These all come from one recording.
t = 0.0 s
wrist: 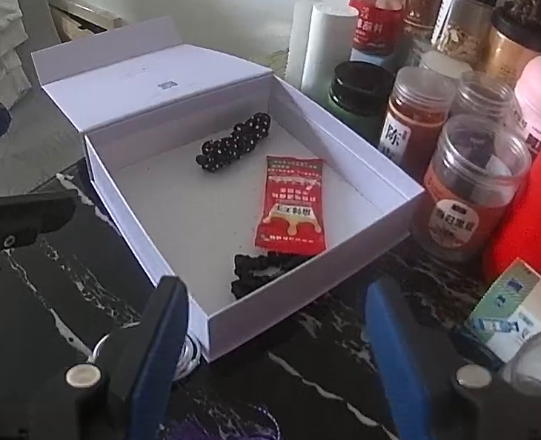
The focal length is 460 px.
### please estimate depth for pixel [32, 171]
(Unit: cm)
83.0 cm.

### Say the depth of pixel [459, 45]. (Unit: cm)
43.7 cm.

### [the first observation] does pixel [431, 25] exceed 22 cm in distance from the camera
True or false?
True.

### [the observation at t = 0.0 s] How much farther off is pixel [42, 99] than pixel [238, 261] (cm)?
55.0 cm.

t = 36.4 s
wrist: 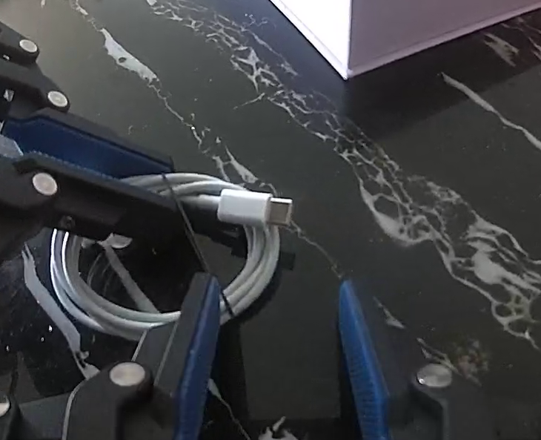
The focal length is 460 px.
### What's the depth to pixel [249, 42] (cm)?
20.4 cm.

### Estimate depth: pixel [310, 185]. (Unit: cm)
16.2 cm.

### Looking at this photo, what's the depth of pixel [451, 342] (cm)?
13.1 cm.

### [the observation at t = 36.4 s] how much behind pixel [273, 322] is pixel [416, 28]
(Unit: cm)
3.9 cm.

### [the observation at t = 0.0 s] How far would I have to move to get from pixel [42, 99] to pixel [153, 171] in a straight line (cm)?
64.5 cm.

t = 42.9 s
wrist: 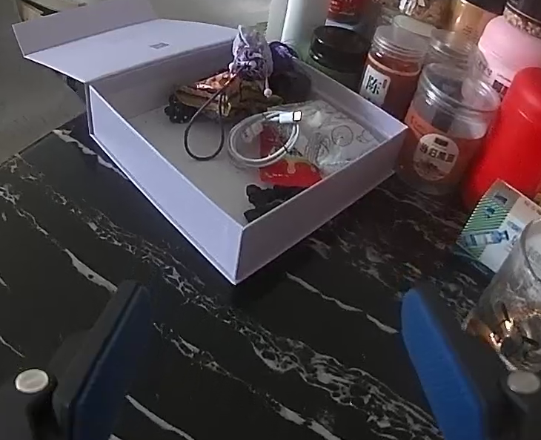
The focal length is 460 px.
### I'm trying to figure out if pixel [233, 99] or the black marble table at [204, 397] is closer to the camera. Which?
The black marble table at [204, 397].

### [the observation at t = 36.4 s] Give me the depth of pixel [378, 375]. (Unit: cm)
8.4 cm.

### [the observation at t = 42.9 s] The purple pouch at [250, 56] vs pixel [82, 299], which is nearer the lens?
Pixel [82, 299].

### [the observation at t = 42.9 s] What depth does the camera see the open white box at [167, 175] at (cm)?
34.6 cm.

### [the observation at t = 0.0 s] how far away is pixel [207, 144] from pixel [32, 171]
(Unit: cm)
56.3 cm.

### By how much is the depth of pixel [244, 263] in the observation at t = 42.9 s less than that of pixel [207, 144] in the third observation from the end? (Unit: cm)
11.7 cm.

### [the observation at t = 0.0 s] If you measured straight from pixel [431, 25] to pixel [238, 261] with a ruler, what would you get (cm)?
35.1 cm.

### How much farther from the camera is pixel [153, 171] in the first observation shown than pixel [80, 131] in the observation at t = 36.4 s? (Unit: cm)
31.9 cm.

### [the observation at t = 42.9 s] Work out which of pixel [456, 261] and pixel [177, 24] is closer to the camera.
Pixel [456, 261].

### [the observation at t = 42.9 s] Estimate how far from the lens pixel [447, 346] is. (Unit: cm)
9.2 cm.

